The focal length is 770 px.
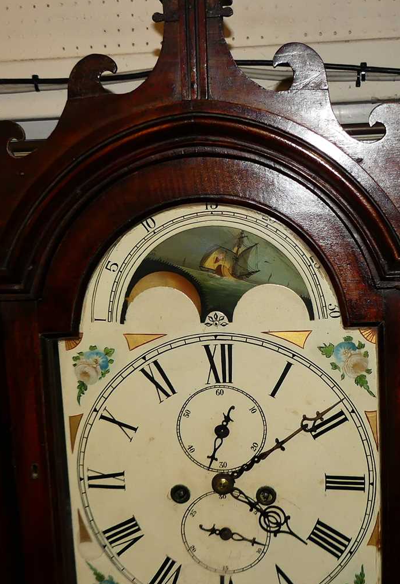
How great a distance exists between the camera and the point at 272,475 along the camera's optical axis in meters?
1.10

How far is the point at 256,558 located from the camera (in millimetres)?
1103

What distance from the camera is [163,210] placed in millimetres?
1077

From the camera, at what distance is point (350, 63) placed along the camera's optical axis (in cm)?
146

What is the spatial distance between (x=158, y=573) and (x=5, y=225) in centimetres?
56

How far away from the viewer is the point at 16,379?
3.69 ft

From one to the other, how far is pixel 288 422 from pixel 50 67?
0.89 metres

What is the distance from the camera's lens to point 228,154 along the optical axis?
1.05 meters

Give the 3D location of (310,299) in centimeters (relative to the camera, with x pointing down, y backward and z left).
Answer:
(1, -106, -15)

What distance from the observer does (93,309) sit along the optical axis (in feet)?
3.65

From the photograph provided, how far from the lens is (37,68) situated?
1.55m

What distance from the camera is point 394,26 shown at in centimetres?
146

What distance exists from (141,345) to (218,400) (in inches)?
5.4

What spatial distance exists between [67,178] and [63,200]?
0.03 m

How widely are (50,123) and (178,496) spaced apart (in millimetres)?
825

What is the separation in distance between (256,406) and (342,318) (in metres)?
0.18

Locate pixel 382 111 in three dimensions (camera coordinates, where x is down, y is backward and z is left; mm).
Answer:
(-233, -1004, -236)

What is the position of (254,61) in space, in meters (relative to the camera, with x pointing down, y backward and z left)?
(-0.43, -1.44, -0.10)
